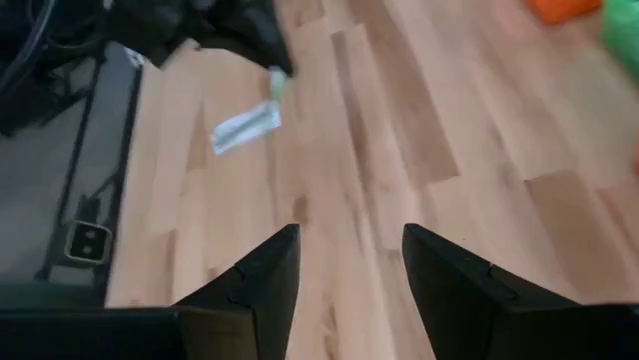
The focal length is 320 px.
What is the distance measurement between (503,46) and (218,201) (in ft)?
1.115

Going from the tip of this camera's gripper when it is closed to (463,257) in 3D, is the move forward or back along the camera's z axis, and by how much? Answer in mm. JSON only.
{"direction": "back", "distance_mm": 31}

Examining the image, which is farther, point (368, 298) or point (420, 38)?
point (420, 38)

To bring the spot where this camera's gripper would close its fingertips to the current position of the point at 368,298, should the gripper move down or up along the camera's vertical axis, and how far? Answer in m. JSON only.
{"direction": "down", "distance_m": 0.081}

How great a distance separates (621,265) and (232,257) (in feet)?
1.049

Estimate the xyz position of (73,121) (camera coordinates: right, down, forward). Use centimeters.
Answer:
(-168.7, -38.7, 212.8)

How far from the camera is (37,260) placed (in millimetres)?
1700

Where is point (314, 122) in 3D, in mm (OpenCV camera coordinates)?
(-14, -64, 362)

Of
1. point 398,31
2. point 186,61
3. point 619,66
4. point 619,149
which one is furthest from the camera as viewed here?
point 186,61

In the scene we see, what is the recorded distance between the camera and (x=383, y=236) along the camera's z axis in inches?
11.21

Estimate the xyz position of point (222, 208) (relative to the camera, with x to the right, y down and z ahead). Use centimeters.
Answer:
(-11.6, 3.2, 35.9)

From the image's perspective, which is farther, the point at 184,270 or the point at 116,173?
the point at 116,173

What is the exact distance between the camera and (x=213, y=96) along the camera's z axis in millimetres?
440

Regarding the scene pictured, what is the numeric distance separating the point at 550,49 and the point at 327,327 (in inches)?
12.73

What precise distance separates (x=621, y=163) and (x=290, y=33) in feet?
1.258

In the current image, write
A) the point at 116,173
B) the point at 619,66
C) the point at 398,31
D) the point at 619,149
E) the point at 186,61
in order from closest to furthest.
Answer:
the point at 619,149, the point at 619,66, the point at 398,31, the point at 116,173, the point at 186,61

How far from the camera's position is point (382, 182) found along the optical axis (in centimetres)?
30.5

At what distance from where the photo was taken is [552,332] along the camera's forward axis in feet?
0.150

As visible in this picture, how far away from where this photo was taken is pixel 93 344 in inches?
1.39

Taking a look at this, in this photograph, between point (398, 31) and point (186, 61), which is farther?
point (186, 61)

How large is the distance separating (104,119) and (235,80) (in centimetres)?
202.6

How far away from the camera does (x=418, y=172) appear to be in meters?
0.297

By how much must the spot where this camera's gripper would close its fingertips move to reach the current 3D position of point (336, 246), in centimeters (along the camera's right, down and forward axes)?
(-0.1, 4.3, 18.7)

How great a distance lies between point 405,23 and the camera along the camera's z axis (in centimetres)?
37.2

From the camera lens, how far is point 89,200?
0.394m

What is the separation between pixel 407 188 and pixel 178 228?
0.261 meters

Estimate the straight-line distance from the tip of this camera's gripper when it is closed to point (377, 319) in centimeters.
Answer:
18.1
